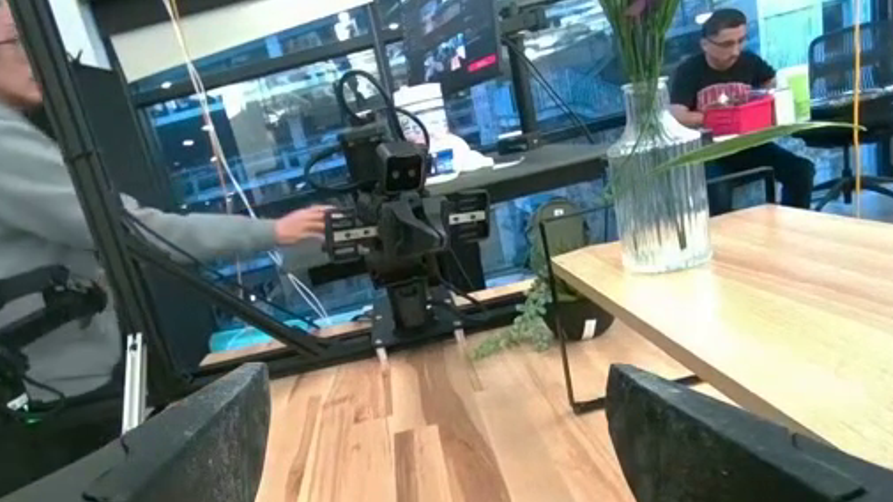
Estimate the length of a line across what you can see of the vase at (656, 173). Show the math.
True span ≈ 12.6 cm
Edge pixels: (647, 83), (667, 271)
Span in pixels = √((667 − 647)² + (271 − 83)²) = 189 px
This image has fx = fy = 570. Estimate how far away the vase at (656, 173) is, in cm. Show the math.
Depth = focal length × true span ÷ span in pixels = 570 × 12.6 ÷ 189 = 38.0 cm
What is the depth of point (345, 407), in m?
0.653
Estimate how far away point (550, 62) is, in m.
3.529
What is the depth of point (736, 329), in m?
0.284
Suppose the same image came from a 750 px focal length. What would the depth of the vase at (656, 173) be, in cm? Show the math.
Depth = focal length × true span ÷ span in pixels = 750 × 12.6 ÷ 189 = 50.0 cm
